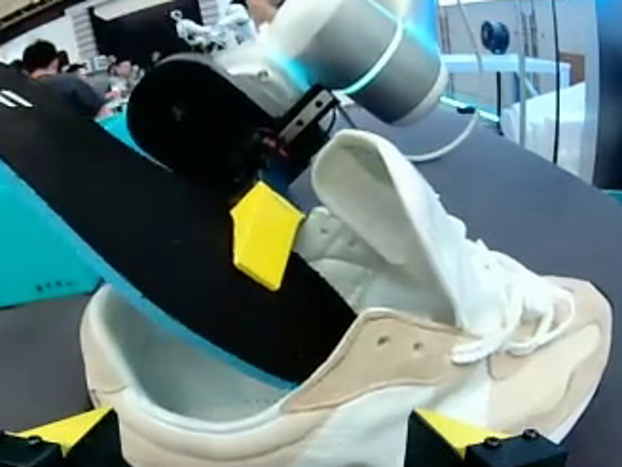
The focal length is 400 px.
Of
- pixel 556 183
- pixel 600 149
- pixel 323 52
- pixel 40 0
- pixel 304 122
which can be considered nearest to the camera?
pixel 304 122

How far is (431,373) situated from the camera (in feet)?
0.43

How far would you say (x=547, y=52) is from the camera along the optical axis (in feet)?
9.41

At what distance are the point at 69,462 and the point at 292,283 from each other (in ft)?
0.38

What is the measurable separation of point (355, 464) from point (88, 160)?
150 mm

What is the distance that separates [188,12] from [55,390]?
734.2 centimetres

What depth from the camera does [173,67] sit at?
0.21m

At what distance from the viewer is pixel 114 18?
585.3 centimetres

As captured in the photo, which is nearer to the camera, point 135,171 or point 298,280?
point 135,171

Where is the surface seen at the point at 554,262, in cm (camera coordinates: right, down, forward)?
(23.1, 2.3, 32.8)

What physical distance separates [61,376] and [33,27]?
8.26 m

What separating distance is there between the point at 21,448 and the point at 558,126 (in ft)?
6.81

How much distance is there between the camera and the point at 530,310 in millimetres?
155

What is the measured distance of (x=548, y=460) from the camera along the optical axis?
0.06 meters

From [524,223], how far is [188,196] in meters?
0.37

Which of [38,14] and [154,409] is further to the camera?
[38,14]

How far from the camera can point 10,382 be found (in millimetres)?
253

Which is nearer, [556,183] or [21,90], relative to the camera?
[21,90]

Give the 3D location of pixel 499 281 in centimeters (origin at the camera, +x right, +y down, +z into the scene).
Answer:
(8.1, 1.9, 15.6)

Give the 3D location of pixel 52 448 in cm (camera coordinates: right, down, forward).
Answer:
(-5.1, 4.3, 6.0)

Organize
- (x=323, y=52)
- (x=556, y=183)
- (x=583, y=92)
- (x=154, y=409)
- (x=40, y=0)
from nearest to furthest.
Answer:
(x=154, y=409) → (x=323, y=52) → (x=556, y=183) → (x=583, y=92) → (x=40, y=0)

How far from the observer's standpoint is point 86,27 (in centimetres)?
581.5

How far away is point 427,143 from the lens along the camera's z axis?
676 mm
